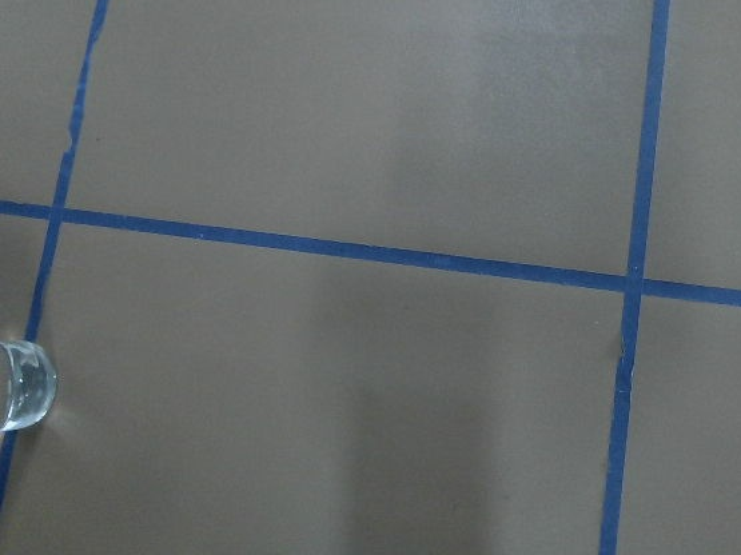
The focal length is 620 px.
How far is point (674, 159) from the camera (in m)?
0.395
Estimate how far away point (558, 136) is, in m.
0.406
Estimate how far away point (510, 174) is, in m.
0.407
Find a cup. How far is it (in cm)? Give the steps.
Pixel: (28, 375)
Edge pixels: (28, 342), (28, 424)
Apparent size = 424 − 342 = 82 px
True size ≈ 5.5 cm
Depth = focal length × true size ÷ apparent size = 620 × 5.5 ÷ 82 = 41.6 cm
